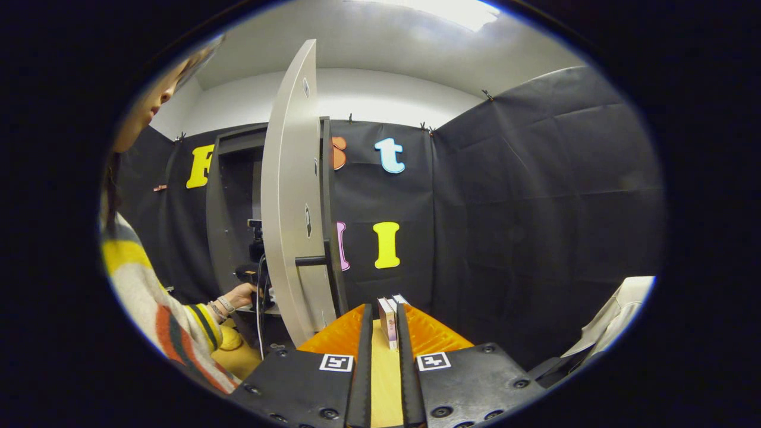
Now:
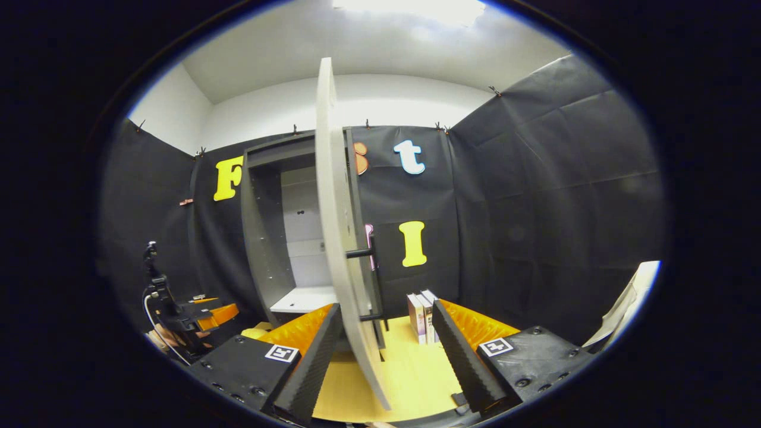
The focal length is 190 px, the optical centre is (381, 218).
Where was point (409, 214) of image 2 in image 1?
[385, 214]
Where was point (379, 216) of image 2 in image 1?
[352, 214]
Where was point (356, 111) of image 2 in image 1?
[342, 105]
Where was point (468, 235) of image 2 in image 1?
[443, 239]
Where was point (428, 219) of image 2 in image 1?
[404, 220]
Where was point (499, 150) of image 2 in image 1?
[484, 155]
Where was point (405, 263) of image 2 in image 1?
[378, 264]
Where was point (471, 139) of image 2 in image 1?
[455, 142]
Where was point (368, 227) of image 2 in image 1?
[341, 225]
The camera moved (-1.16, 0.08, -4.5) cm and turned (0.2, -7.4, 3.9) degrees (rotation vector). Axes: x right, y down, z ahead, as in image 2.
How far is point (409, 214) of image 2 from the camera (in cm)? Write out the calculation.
Same point in image 1: (385, 214)
Lens distortion: small
With the camera's turn undone = (385, 214) rotated by (-0.2, 7.4, -3.9) degrees = (409, 214)
Parallax in x = 409 - 409 = 0 px, too small to triangulate
Depth by eye ≈ 109.2 cm
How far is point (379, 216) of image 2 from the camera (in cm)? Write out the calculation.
Same point in image 1: (352, 214)
Lens distortion: small
With the camera's turn undone = (352, 214) rotated by (-0.2, 7.4, -3.9) degrees = (377, 216)
Parallax in x = 377 - 379 = -2 px, too small to triangulate
Depth by eye ≈ 106.4 cm
